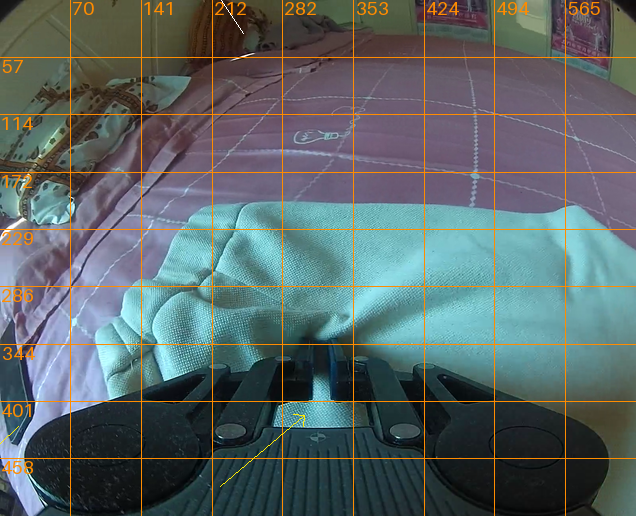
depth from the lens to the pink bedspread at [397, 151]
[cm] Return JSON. {"estimate_cm": 29.0}
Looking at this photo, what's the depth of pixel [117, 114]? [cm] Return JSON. {"estimate_cm": 37.2}
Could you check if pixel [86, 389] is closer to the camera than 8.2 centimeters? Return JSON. {"estimate": false}
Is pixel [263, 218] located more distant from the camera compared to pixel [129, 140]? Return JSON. {"estimate": false}
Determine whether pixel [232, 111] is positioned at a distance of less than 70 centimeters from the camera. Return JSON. {"estimate": true}
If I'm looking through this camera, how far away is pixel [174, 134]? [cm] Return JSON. {"estimate_cm": 42.3}
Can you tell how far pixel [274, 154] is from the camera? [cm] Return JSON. {"estimate_cm": 33.8}
